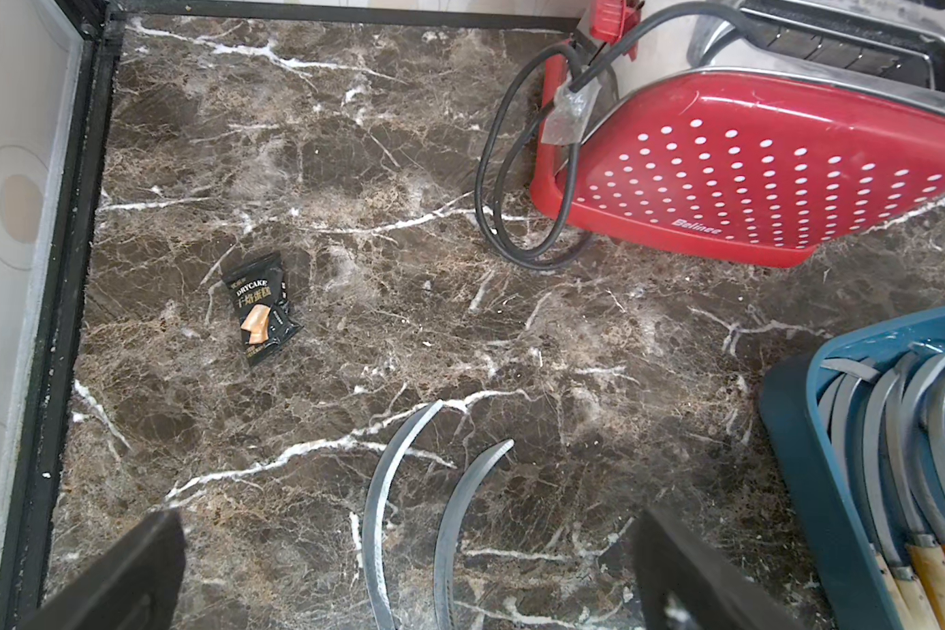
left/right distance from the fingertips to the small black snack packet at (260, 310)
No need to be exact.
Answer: Left: 12 centimetres.
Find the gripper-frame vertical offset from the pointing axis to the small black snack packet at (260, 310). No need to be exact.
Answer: Down: 11 centimetres.
